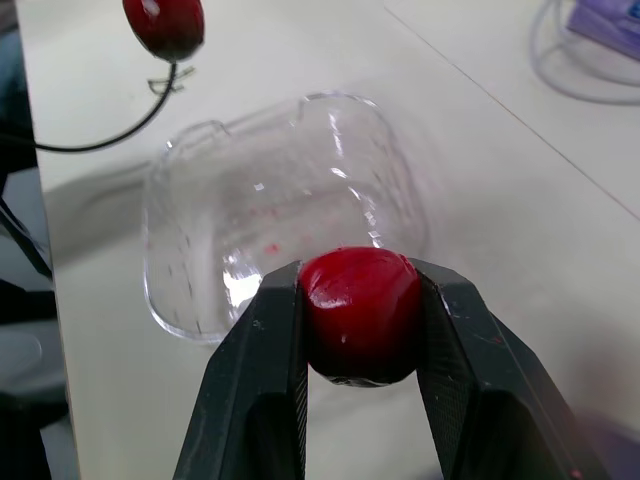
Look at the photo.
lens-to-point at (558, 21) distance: 368 mm
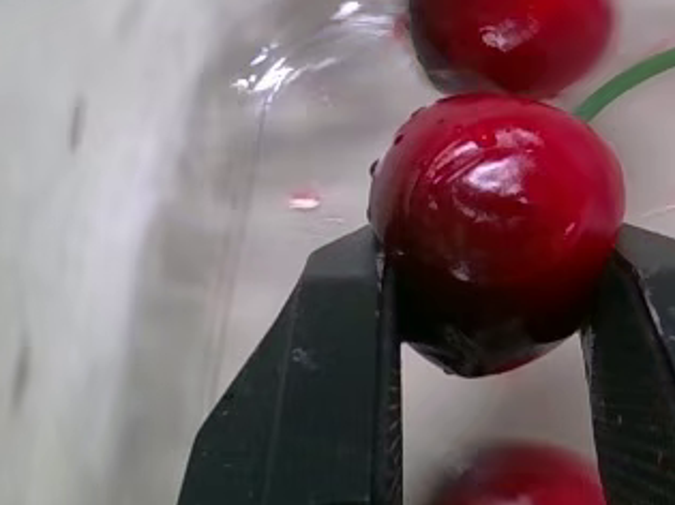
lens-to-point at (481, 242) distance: 80 mm
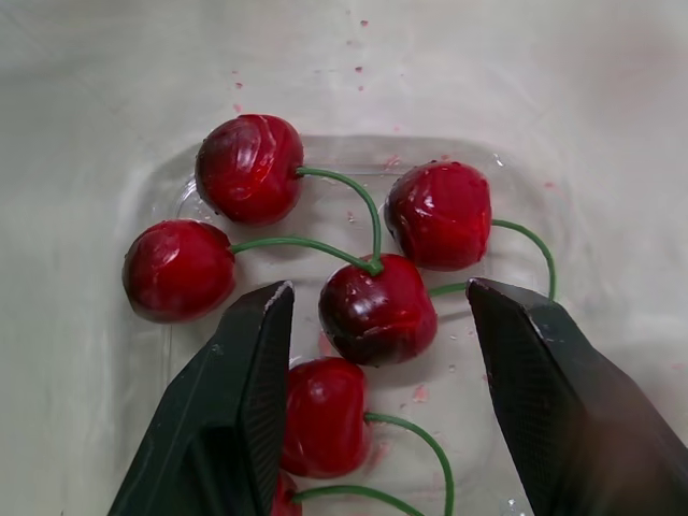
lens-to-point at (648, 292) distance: 132 mm
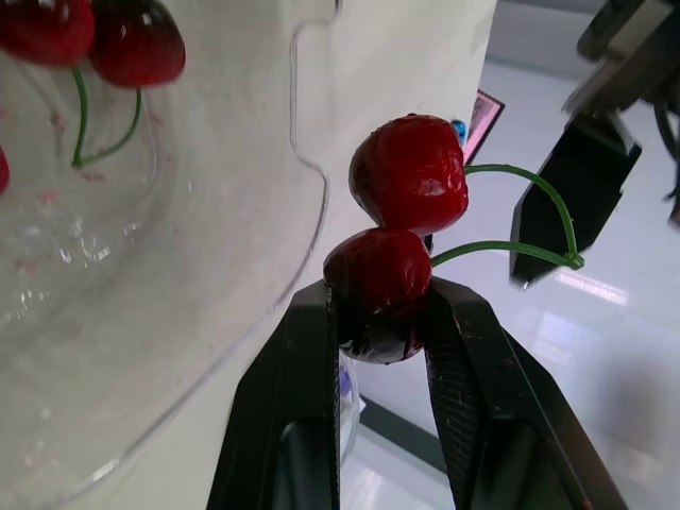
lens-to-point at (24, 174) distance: 137 mm
